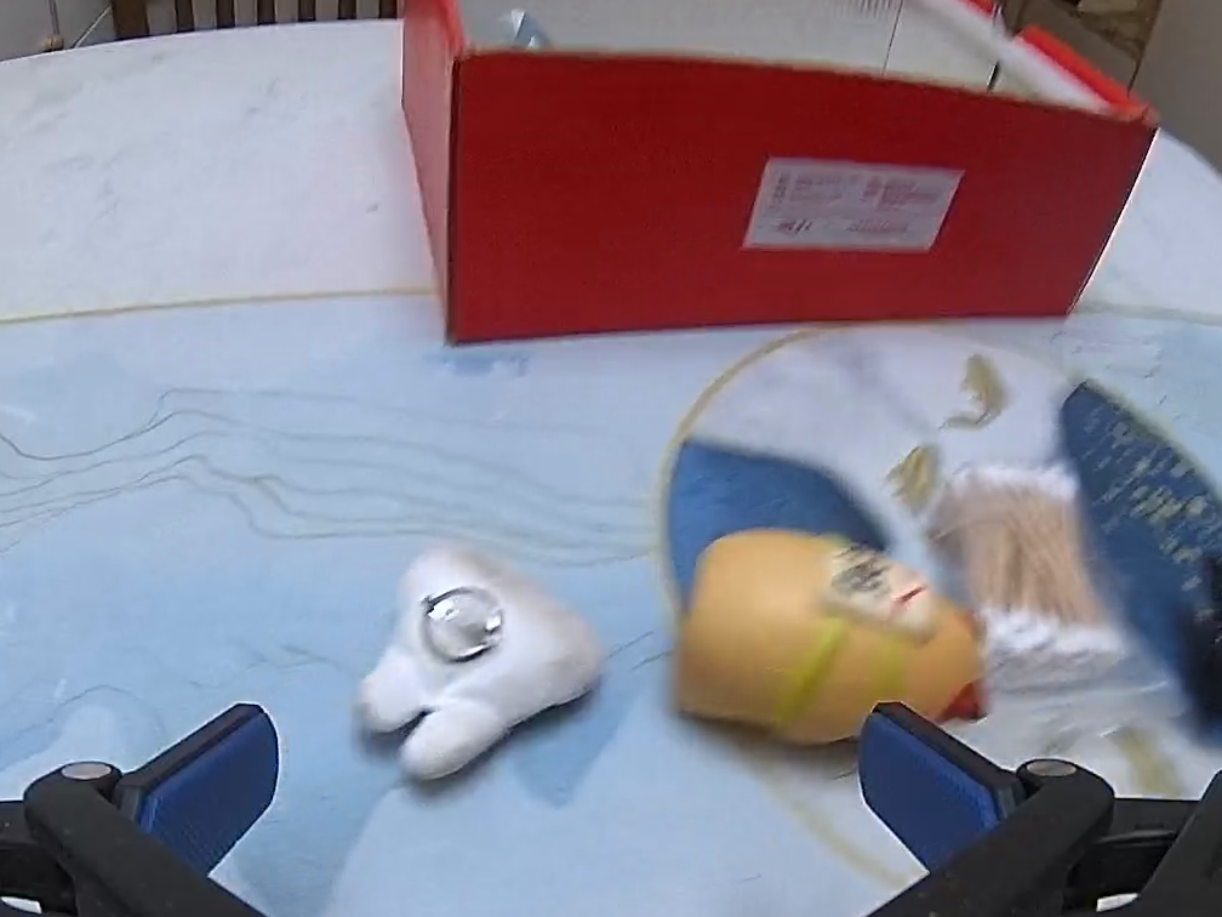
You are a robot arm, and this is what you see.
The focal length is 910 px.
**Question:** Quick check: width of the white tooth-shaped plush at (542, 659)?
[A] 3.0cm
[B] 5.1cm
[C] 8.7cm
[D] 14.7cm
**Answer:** [B]

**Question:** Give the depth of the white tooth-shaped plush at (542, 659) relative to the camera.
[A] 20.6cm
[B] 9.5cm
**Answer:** [A]

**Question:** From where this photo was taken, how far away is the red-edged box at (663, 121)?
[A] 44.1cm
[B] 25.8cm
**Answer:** [B]

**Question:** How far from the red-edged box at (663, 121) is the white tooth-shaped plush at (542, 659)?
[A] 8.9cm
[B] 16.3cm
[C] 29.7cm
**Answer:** [B]

